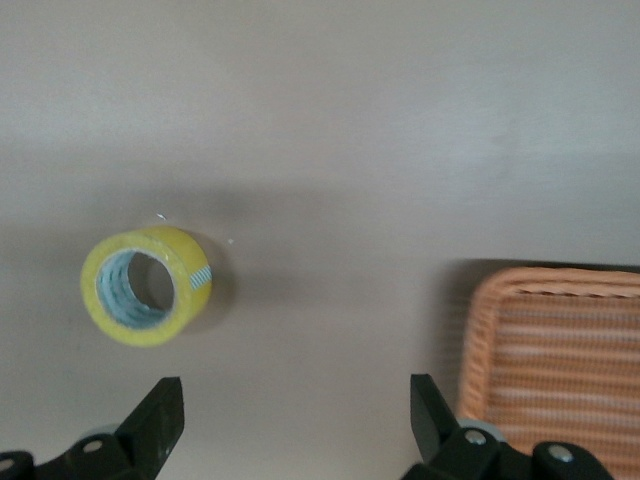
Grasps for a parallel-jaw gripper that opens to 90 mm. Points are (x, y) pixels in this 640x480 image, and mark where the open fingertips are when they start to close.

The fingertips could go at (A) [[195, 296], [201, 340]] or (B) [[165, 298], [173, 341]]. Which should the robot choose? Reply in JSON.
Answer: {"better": "B", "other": "finger_hits_object"}

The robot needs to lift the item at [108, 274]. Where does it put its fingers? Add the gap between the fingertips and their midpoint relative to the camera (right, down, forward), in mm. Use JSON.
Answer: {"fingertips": [[119, 223], [142, 262]], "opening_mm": 43, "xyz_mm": [-181, 2, 365]}

